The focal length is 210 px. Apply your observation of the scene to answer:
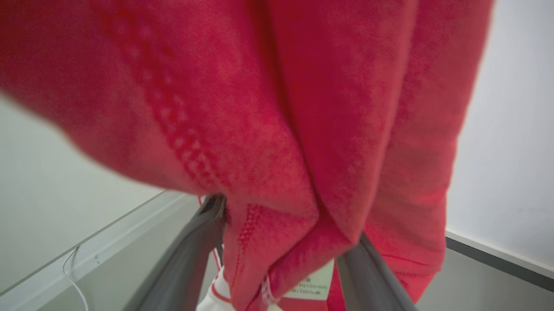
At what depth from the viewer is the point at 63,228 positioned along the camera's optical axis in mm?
502

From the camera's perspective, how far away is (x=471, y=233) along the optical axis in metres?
0.55

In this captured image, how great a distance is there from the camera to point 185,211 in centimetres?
77.0

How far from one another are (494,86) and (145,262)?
2.990ft

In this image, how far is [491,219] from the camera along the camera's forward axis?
49.9cm

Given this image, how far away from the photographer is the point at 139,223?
2.223 ft

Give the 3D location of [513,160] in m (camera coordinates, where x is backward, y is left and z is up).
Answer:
(-0.416, -0.495, 0.024)

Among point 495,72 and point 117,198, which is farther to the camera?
point 117,198

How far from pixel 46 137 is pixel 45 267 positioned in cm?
31.8

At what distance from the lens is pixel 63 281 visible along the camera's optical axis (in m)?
0.49

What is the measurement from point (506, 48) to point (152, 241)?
956 millimetres

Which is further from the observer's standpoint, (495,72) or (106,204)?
(106,204)

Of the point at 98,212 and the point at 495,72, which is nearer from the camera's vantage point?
the point at 495,72

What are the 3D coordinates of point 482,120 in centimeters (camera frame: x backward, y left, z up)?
(-41.9, -42.7, 10.5)

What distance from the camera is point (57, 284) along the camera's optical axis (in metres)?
0.49

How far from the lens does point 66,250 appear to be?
1.685 ft

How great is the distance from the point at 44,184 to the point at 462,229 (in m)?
1.04

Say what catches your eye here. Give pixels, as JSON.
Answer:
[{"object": "care label", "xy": [314, 286]}]
